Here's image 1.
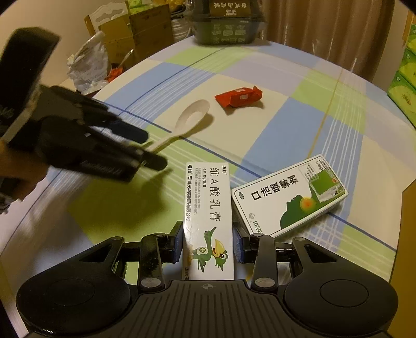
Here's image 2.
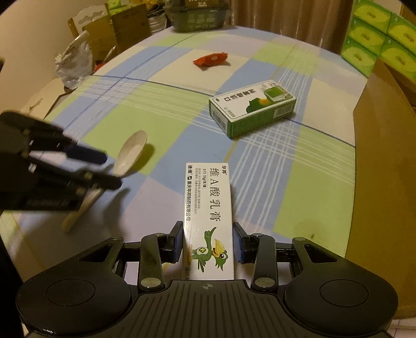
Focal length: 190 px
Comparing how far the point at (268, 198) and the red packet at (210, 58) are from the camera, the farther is the red packet at (210, 58).
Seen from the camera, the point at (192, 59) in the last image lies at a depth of 0.368 m.
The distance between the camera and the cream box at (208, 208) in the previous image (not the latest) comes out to 0.138 m.
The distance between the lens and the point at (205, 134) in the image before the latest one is 0.249 m.
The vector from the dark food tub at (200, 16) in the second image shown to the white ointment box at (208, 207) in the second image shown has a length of 0.590 m.
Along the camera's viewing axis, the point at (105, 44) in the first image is 0.803 m out.
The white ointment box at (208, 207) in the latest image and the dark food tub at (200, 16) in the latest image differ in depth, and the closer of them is the white ointment box.
